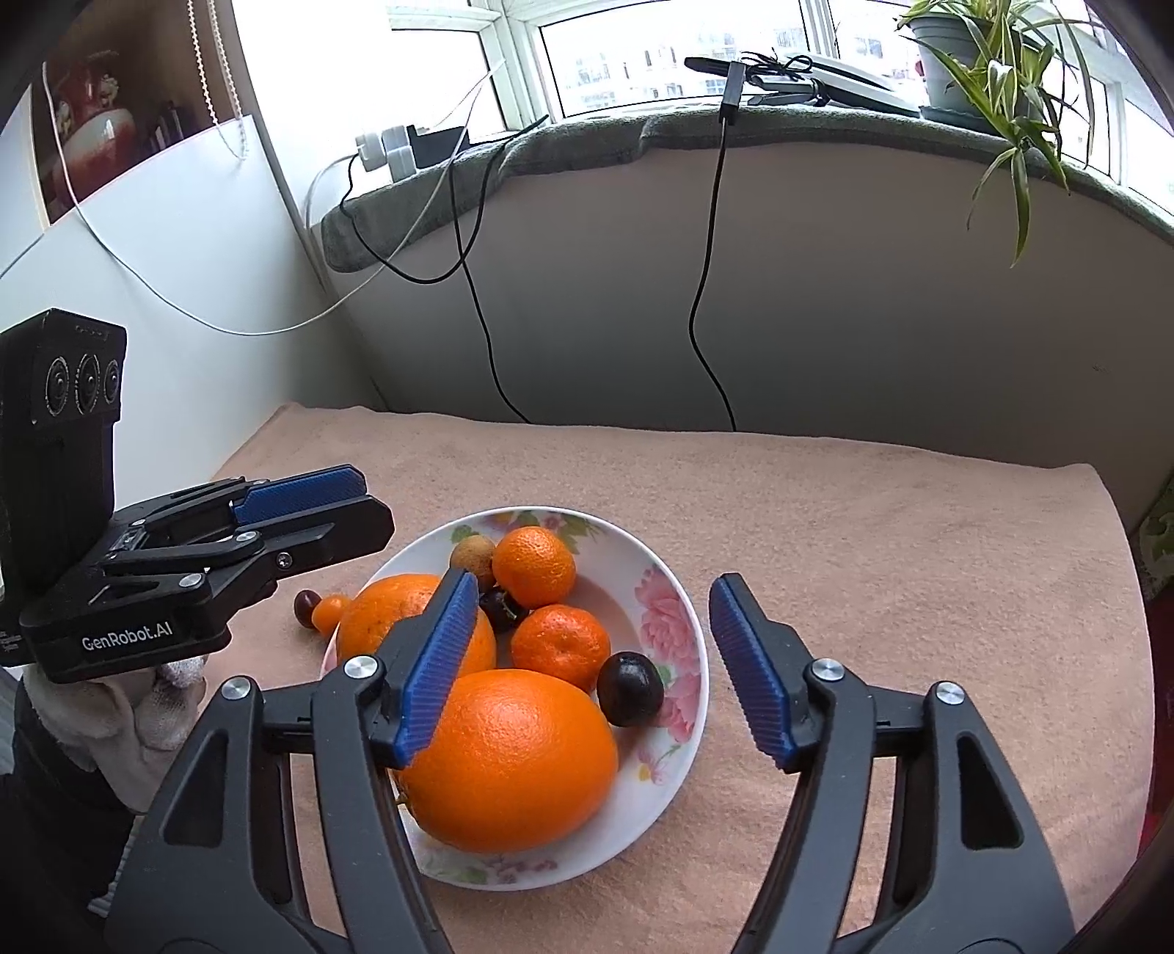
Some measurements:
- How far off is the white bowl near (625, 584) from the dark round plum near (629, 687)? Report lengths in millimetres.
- about 55 millimeters
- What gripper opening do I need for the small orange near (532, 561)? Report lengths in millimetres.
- about 37 millimeters
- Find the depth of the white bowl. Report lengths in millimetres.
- about 191 millimeters
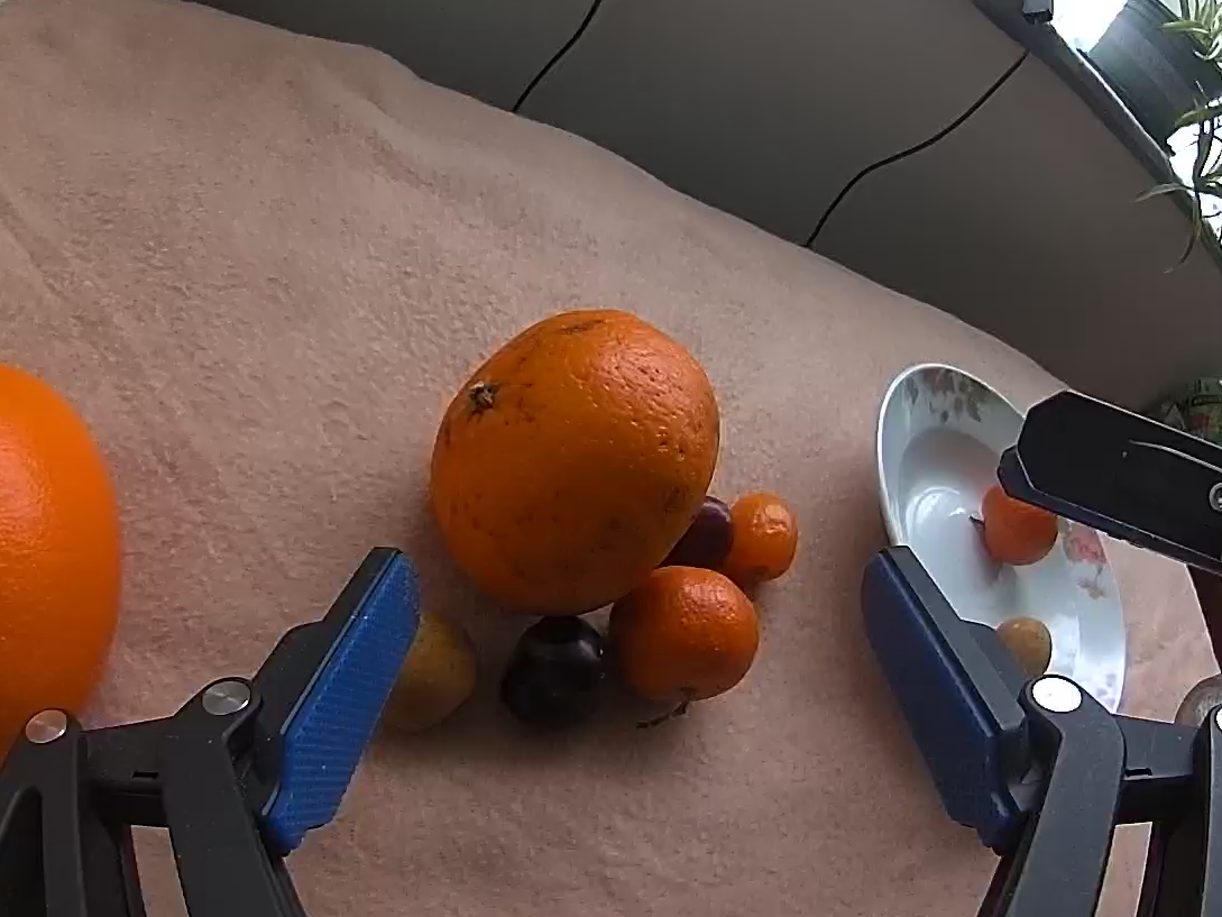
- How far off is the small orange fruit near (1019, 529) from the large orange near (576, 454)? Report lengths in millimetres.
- about 221 millimeters
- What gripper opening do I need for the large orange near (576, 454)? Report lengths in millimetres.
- about 67 millimeters
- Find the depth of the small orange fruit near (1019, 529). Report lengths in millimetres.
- about 257 millimeters
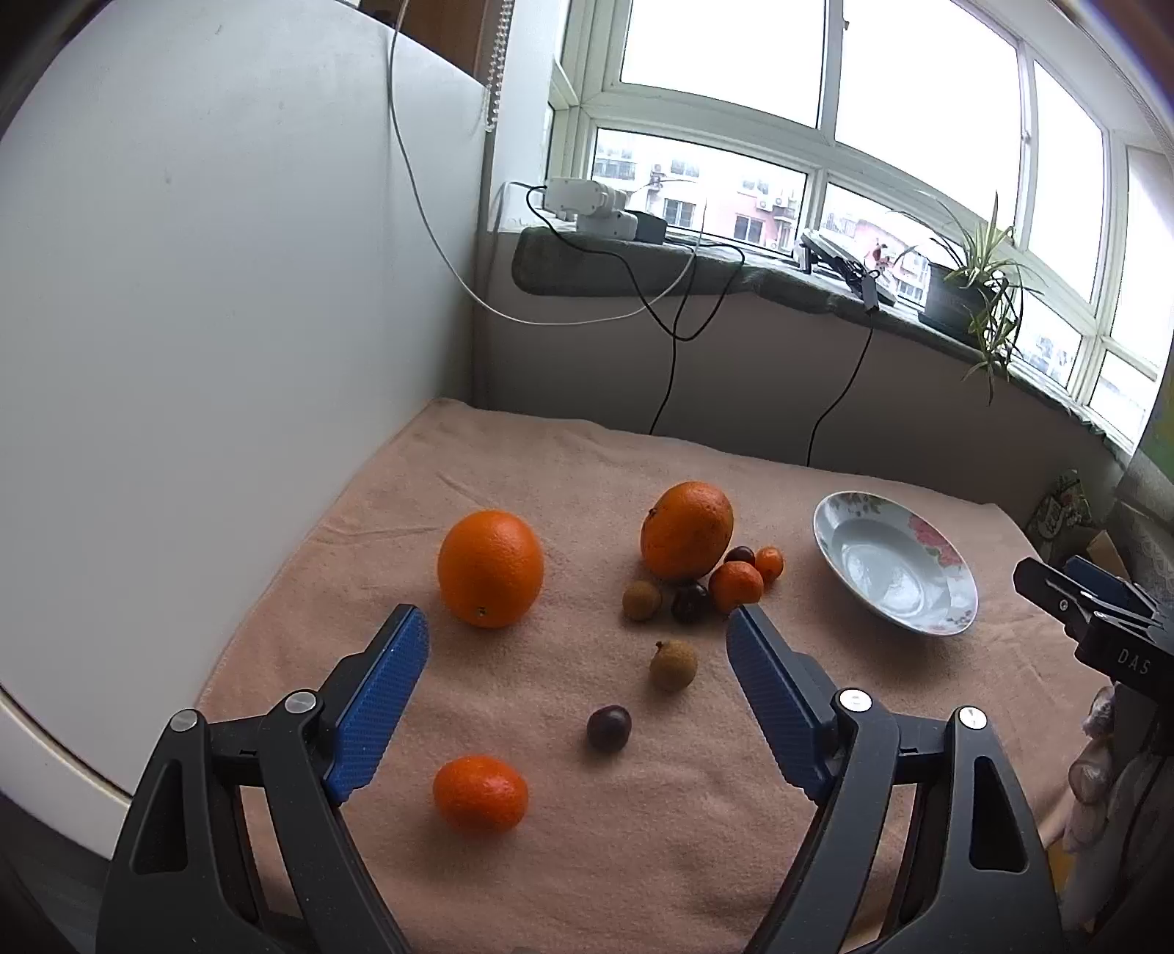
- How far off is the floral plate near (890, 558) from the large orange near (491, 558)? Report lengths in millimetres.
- about 351 millimeters
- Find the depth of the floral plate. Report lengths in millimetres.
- about 341 millimeters
